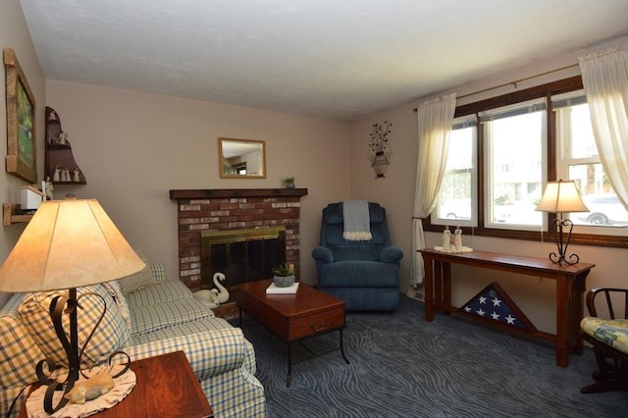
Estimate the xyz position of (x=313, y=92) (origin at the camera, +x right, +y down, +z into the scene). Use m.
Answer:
(-0.01, -1.26, 3.66)

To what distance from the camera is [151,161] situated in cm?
360

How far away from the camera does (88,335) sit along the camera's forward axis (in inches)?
50.8

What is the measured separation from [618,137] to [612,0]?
3.09 ft

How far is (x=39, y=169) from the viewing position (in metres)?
2.72

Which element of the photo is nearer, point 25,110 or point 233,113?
point 25,110

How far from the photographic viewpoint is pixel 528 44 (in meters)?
2.59

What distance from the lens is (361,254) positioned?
4.14 metres

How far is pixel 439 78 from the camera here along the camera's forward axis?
329 cm

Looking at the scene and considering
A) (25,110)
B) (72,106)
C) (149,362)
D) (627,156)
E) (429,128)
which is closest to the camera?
(149,362)

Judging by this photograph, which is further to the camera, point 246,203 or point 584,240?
point 246,203

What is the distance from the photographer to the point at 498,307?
287 centimetres

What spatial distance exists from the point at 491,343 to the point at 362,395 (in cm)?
137

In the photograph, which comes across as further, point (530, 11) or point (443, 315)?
point (443, 315)

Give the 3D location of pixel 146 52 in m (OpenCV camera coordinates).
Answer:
(-1.29, -1.20, 2.60)

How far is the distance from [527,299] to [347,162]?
9.58 ft

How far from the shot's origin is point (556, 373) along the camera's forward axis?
2.37 metres

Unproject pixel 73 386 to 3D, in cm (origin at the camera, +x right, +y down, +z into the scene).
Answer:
(-78, 58, 110)

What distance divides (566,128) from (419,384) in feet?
7.81

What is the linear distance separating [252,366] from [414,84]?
3.01 metres

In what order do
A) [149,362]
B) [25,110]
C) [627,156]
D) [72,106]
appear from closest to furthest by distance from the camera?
[149,362]
[25,110]
[627,156]
[72,106]

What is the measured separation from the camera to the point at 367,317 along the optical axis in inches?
139

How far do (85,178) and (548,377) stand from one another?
165 inches
